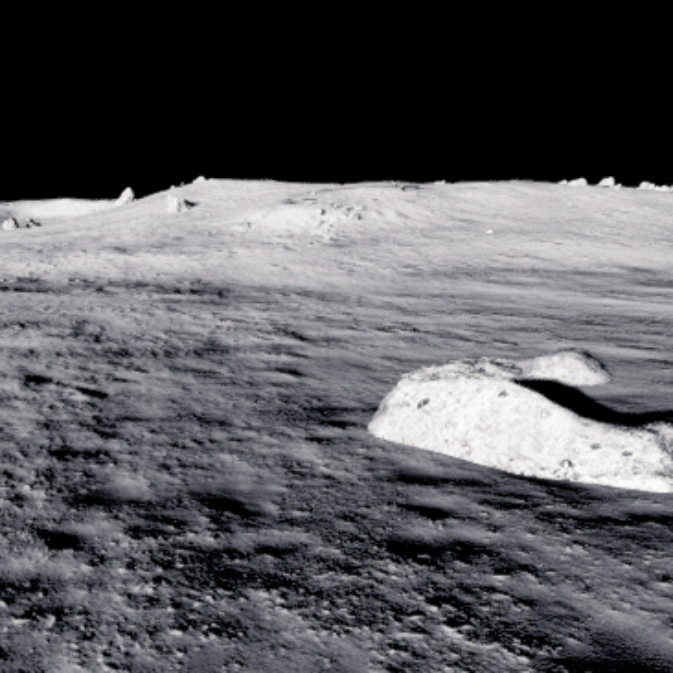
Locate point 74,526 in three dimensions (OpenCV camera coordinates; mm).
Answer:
(-2947, 2136, 6101)

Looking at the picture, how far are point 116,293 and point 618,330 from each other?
23.6 meters

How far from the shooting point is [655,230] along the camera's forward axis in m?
56.4

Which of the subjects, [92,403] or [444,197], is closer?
[92,403]

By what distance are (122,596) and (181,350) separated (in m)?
13.2

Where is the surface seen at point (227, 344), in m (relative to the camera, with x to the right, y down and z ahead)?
(-3.51, 0.30, 18.37)

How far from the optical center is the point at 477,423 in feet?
29.3

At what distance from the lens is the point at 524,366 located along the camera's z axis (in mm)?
14957

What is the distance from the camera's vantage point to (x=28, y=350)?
16.8 m

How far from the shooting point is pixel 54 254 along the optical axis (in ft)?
168

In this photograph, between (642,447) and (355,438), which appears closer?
(642,447)

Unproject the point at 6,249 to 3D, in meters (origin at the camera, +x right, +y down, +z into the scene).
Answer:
(-33.96, -8.96, 57.90)

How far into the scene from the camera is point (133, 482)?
24.9 feet

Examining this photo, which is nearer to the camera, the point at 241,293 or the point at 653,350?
the point at 653,350

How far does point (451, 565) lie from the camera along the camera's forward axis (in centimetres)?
546

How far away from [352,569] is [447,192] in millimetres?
69714

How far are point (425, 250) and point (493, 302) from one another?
64.2 ft

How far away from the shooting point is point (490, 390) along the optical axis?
909cm

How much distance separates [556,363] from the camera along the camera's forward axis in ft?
48.5

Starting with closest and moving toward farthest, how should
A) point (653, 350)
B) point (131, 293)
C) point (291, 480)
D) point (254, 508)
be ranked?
point (254, 508), point (291, 480), point (653, 350), point (131, 293)

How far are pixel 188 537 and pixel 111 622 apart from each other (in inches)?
64.9

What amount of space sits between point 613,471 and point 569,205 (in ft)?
207

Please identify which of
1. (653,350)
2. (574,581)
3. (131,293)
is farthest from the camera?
(131,293)
